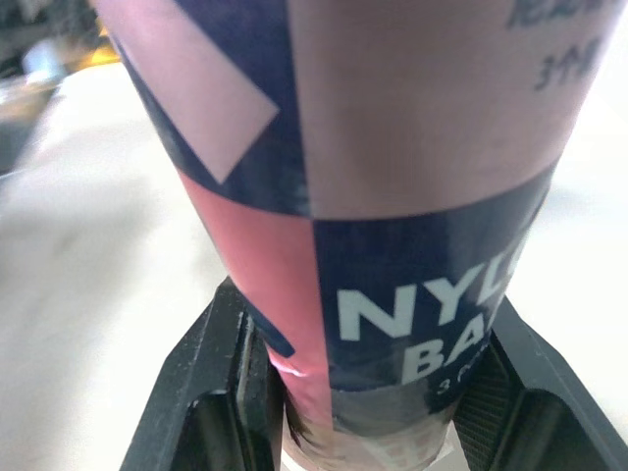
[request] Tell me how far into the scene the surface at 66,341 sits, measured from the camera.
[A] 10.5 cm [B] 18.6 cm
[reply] B
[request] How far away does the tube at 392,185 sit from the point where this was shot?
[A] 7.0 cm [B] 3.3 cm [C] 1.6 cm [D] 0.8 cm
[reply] B
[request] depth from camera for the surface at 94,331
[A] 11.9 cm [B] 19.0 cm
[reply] B
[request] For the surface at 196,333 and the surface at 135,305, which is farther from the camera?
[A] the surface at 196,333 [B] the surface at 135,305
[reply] B
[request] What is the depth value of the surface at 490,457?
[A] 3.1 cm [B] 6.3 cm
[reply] B
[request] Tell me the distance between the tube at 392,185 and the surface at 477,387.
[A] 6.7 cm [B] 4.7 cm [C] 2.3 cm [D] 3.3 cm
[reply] B
